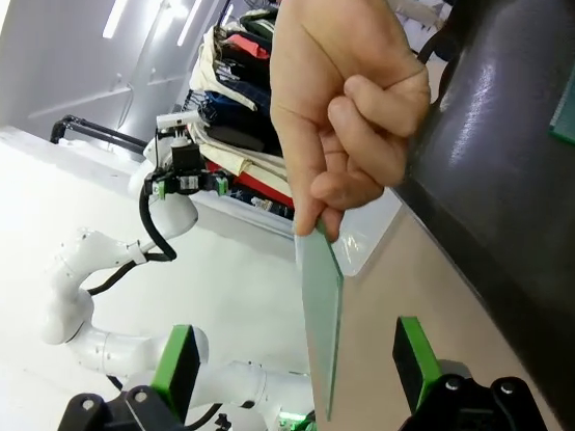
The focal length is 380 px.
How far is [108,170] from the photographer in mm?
1905

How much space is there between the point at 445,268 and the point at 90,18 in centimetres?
293.9

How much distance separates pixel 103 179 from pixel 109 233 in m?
0.288

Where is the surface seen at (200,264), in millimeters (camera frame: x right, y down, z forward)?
(-452, 253, 1905)

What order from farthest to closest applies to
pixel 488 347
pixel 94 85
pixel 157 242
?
pixel 94 85 → pixel 157 242 → pixel 488 347

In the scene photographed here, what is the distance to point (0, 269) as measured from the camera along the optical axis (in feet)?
6.309

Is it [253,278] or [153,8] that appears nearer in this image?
[253,278]

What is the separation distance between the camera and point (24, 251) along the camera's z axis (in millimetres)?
1871

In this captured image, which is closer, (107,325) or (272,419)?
(272,419)

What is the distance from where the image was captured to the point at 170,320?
2.033 meters

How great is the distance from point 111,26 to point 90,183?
1.788m

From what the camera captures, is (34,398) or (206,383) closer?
(206,383)

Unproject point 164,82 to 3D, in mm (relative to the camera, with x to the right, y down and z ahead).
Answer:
(-1826, -1979, 5127)

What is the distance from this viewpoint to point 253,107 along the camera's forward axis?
170.5cm

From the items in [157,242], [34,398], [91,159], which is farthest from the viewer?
[34,398]

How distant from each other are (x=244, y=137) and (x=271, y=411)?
51.24 inches

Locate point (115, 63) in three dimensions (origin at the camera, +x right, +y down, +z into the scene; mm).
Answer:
(-1654, -1467, 3147)

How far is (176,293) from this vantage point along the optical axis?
1967 mm

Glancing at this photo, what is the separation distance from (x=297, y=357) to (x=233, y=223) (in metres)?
0.880

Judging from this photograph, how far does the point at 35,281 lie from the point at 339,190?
240.8 centimetres

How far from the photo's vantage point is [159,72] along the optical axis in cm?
463.4

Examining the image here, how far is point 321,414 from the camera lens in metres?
0.549

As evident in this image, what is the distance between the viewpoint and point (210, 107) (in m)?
1.783
